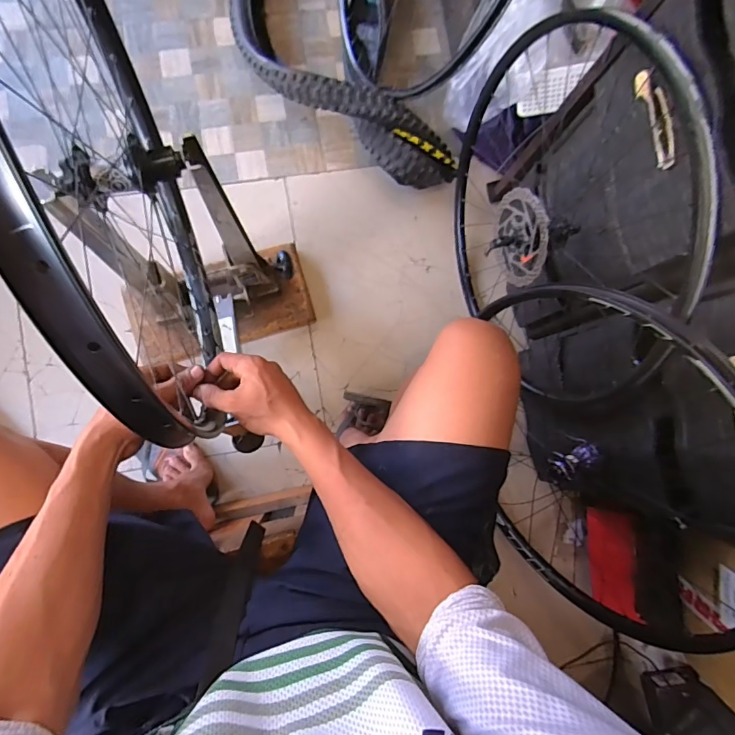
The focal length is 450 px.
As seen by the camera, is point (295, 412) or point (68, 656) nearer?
point (68, 656)

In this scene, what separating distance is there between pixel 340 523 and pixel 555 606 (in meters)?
0.847

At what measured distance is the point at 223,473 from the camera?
951 mm

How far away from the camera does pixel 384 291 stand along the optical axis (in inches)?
41.35

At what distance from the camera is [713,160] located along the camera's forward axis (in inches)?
19.44

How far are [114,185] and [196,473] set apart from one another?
58.3 cm

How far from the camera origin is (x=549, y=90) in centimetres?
85.8

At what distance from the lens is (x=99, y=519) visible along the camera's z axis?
16.22 inches

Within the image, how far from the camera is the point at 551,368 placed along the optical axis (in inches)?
34.52

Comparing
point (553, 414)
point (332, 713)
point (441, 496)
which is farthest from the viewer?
point (553, 414)

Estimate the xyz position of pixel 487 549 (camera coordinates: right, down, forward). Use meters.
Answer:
(0.126, 0.193, 0.473)

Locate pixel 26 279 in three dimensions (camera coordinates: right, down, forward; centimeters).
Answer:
(-19.0, -4.9, 24.7)

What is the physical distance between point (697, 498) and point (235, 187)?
40.94 inches

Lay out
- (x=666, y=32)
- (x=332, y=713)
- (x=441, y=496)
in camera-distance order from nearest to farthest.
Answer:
(x=332, y=713), (x=441, y=496), (x=666, y=32)

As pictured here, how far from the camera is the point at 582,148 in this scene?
30.93 inches

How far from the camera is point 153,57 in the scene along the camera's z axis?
1053 millimetres

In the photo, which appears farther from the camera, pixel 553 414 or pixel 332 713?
pixel 553 414

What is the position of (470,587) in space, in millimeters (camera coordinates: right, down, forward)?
(85, 183, 370)

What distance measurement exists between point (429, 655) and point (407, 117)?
0.967 metres

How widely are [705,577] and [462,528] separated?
1.708 feet

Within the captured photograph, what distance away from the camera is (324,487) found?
1.457 ft

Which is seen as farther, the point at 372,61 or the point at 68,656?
the point at 372,61

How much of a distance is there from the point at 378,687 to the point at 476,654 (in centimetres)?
7.0
